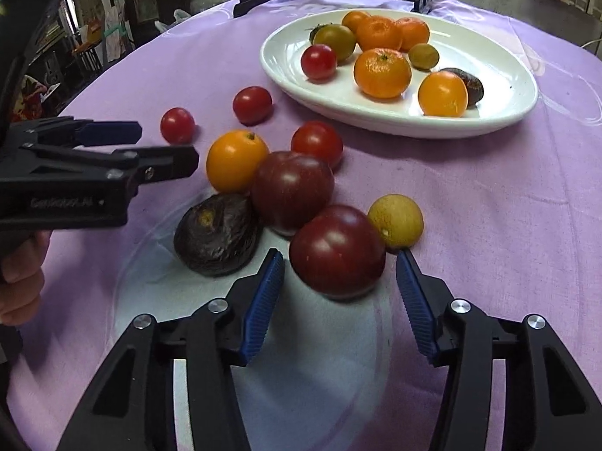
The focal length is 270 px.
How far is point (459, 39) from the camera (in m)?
0.263
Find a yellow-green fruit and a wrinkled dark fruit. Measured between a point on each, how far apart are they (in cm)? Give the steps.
Yellow-green fruit: pixel (396, 215), depth ~ 11.9 cm
Wrinkled dark fruit: pixel (216, 236), depth ~ 11.4 cm
Offset across the image ~ 8.3 cm
Depth offset = 11.9 - 11.4 = 0.5 cm
Straight-line distance = sqrt(offset across the image**2 + depth offset**2) = sqrt(8.3**2 + 0.5**2) = 8.3 cm
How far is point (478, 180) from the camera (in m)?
0.156
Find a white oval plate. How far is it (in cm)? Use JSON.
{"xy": [510, 85], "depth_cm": 21.1}
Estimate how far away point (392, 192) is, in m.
0.151
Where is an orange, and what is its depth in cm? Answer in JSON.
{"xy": [381, 71], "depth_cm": 17.7}
